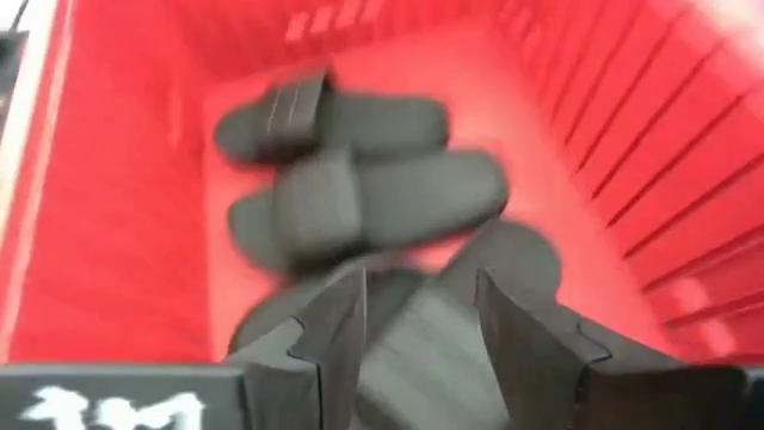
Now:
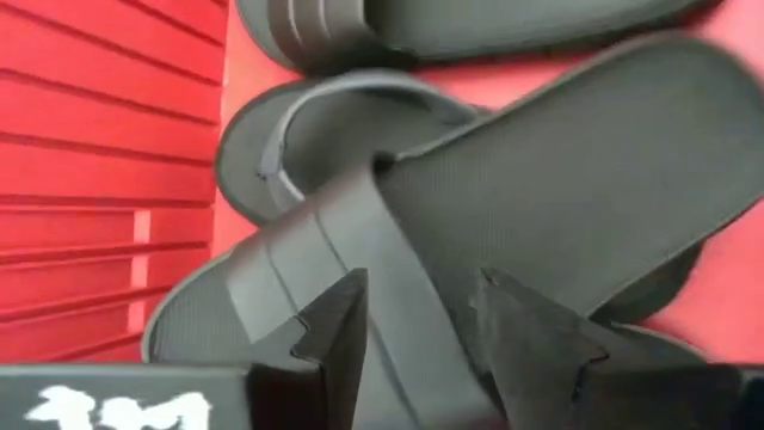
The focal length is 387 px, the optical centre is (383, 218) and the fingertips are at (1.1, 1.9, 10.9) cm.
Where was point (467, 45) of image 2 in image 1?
[405, 235]
